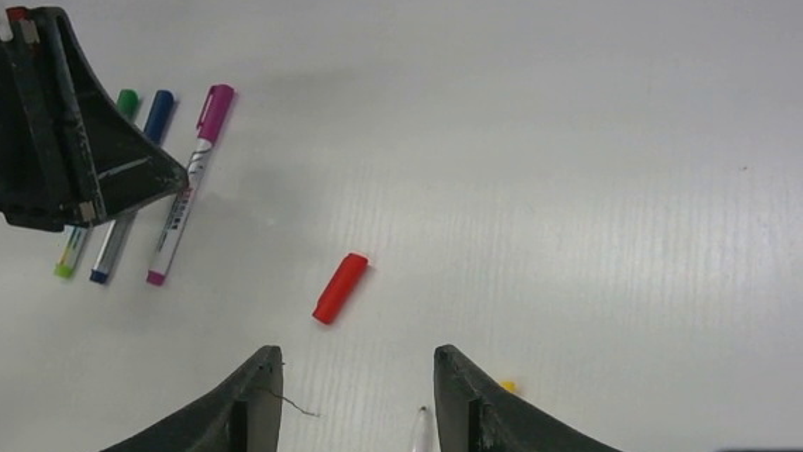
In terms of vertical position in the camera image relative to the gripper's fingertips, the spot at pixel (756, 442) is further down.
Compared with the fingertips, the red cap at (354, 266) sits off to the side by 0.3 cm to the left.
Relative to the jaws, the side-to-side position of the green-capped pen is 19.3 cm to the left.
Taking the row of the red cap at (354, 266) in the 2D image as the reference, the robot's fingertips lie below it.
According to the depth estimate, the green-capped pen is 38.0 cm from the camera.
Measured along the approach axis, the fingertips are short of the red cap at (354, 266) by 11.9 cm.
